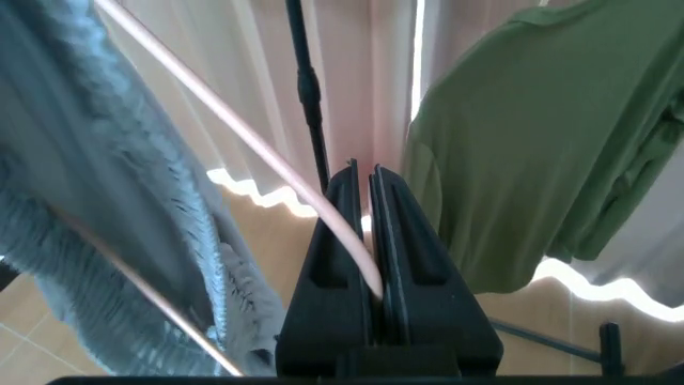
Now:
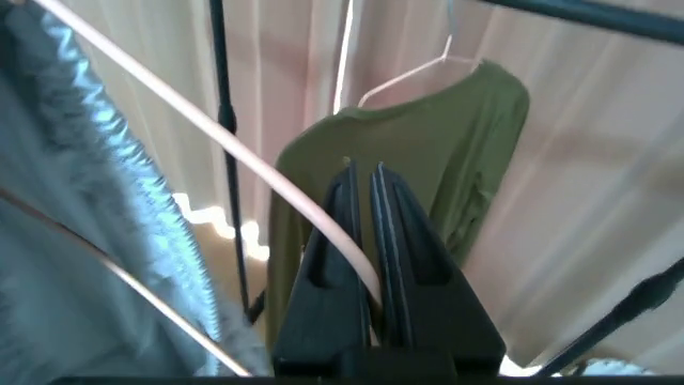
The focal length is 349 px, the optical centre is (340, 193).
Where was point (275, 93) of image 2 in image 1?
[340, 50]
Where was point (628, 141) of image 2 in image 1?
out of view
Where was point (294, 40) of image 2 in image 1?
out of view
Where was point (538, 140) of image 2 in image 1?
out of view
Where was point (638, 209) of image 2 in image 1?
out of view
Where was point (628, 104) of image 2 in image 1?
out of view
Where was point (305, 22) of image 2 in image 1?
out of view
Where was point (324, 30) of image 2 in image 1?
out of view
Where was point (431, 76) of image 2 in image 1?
out of view
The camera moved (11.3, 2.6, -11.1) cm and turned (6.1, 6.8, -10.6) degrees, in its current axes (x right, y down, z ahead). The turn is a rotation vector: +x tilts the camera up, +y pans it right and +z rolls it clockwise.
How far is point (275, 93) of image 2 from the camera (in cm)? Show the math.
Match in image 1: (340, 50)
Lens distortion: small
With the camera's turn undone = (340, 50) rotated by (-6.1, -6.8, 10.6) degrees = (322, 90)
Parallax in x = 322 - 275 = 47 px
Pixels from centre = 322 - 340 = -18 px
Depth = (focal length * move right - pixels from centre * move ahead) / parallax = (349 * 11.3 - (-18) * (-11.1)) / 47 = (3943.7 - 199.8) / 47 = 3743.9 / 47 = 79.7 cm
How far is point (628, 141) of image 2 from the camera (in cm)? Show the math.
Match in image 1: out of view, so can't triangulate
Depth ≈ 61.3 cm
